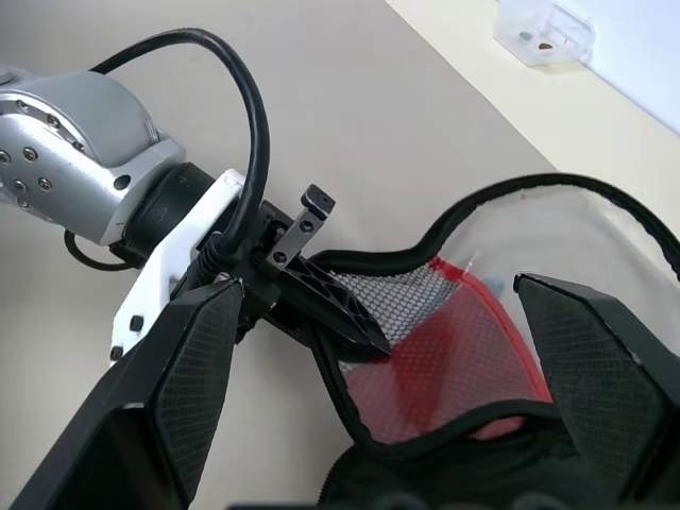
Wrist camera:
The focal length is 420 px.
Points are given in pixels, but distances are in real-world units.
[request] What distance separates the spot at (x=644, y=63) from the spot at (x=210, y=309)? Round it.
[reply] The distance separating the spot at (x=644, y=63) and the spot at (x=210, y=309) is roughly 27 in.
[request] What distance separates the spot at (x=126, y=380) from the spot at (x=580, y=327)? Round it.
[reply] The distance separating the spot at (x=126, y=380) and the spot at (x=580, y=327) is roughly 3 in.
[request] What distance separates the spot at (x=515, y=105) from the spot at (x=203, y=332)? Round it.
[reply] The distance separating the spot at (x=515, y=105) and the spot at (x=203, y=332) is roughly 22 in.
[request] distance from camera to the spot at (x=210, y=309)? Round it.
[reply] Looking through the camera, the spot at (x=210, y=309) is about 3 in away.
[request] Depth order question: does the spot at (x=580, y=327) come after the spot at (x=515, y=105) going away from the camera?
[reply] No
[request] At what distance from the camera does the spot at (x=644, y=63) appear? Round it.
[reply] The distance from the camera to the spot at (x=644, y=63) is 22 in.
[request] Tell me the distance from the viewpoint to the spot at (x=176, y=352). Round it.
[reply] The range from the camera to the spot at (x=176, y=352) is 3 in.
